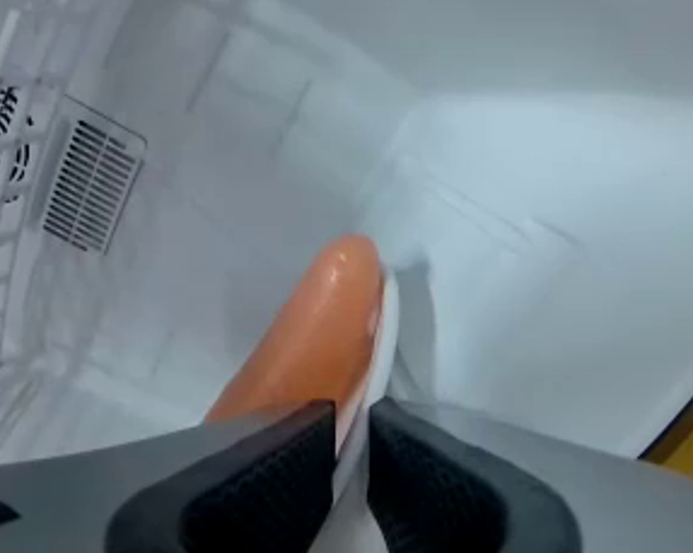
I'm trying to figure out if the point at column 612, row 322 or the point at column 365, row 56 is closer to the camera. Which?
Answer:
The point at column 612, row 322
Does the gap between the lens and the point at column 510, row 175 exceed 16 cm?
Answer:
No
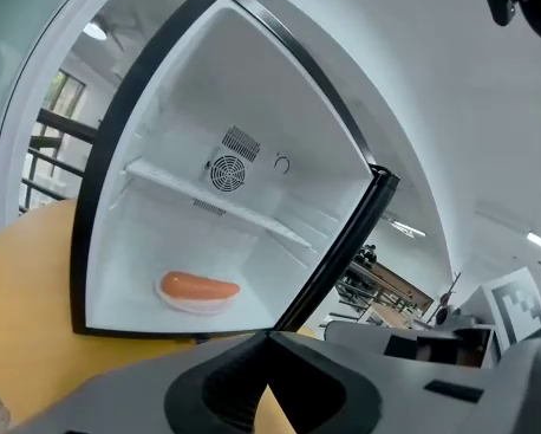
I'm trying to figure out if the point at column 217, row 235 or the point at column 312, row 146 is closer to the camera. Which?
Answer:
The point at column 312, row 146
Does the gap between the lens and the point at column 256, row 304 exceed 20 cm?
Answer:
Yes
